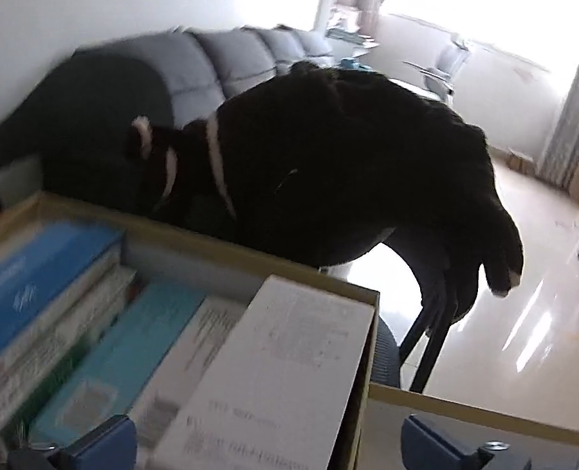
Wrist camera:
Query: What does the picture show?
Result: A gripper's view of an open container of boxes or books, with a black fabric item and dark cushioned seating behind it in a bright room.
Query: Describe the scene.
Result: An open container in the foreground holds several boxes or books, including blue, teal and white ones, with dark gripper tips at the bottom edge. Behind it, a black fabric item with pale stripes is draped or hanging in front of a row of dark cushioned seating. The bright room beyond has a shiny, light floor and pale walls.
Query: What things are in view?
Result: Boxes in an open container, a black fabric item, dark sofa-like seating, a shiny floor, gripper tips
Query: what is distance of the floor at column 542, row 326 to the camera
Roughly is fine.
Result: approx. 78 inches
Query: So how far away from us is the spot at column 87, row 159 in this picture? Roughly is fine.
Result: approx. 40 inches
